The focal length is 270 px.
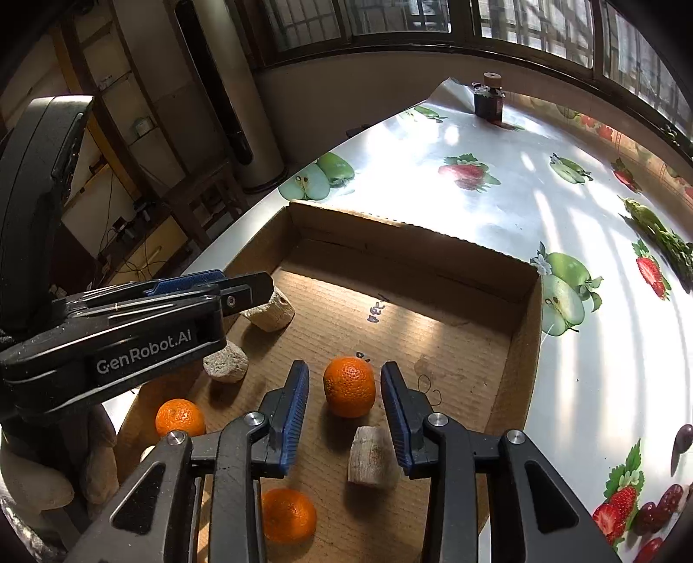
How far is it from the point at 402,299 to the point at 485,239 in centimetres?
10.0

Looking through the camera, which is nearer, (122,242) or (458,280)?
(458,280)

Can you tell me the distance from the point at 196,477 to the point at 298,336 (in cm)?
12.5

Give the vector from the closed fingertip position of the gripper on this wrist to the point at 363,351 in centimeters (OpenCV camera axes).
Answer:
(1.2, -0.3, 3.6)

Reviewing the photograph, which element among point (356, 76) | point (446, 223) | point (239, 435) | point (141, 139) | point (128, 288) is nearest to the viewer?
point (239, 435)

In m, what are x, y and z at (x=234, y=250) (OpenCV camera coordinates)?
(-0.097, -0.043, 0.224)

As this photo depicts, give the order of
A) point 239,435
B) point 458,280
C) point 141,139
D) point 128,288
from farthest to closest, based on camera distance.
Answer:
point 141,139
point 458,280
point 128,288
point 239,435

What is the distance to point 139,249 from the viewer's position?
1176 millimetres

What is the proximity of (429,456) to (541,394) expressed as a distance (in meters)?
0.119

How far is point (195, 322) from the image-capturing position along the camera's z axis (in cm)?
7.4

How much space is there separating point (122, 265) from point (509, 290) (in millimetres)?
1678

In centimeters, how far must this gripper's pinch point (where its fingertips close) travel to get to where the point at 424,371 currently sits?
5.4

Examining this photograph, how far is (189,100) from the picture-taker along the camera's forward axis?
1.122 meters

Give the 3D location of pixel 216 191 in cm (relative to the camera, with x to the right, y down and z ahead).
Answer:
(-78.9, -67.8, 144.1)

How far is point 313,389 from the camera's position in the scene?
0.157 metres

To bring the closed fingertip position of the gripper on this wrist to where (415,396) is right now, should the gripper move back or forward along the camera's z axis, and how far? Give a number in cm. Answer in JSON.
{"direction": "back", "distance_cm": 3.7}

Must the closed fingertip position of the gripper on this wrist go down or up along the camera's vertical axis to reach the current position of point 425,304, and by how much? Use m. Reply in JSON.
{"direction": "up", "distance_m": 0.033}

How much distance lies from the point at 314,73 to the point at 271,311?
1.599m

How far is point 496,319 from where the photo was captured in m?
0.159

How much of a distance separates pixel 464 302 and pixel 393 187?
157mm

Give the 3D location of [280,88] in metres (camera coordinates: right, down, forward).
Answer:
(-0.398, -1.368, 1.289)

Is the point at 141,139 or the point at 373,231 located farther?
the point at 141,139

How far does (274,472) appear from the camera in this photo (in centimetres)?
6.4

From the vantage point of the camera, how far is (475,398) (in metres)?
0.136

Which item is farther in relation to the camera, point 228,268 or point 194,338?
point 228,268

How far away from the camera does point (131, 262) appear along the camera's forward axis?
1159 millimetres

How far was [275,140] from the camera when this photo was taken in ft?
5.561
